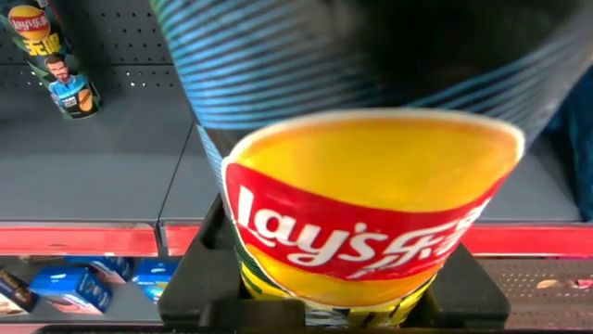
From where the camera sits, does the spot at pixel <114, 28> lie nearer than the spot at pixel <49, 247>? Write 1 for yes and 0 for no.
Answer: 0
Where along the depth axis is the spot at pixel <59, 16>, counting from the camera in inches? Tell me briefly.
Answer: 19.5 inches or so.
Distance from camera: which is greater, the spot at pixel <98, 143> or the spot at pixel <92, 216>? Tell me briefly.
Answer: The spot at pixel <98, 143> is the farther one.
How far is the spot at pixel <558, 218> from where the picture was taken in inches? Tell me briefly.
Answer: It's about 16.0 inches away.
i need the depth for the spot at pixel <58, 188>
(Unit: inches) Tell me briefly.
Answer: Around 17.0 inches.
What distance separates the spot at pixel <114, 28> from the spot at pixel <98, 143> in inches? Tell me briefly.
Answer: That's roughly 7.7 inches.
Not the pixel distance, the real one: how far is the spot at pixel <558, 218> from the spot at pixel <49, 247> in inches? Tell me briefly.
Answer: Somewhere around 26.9 inches.
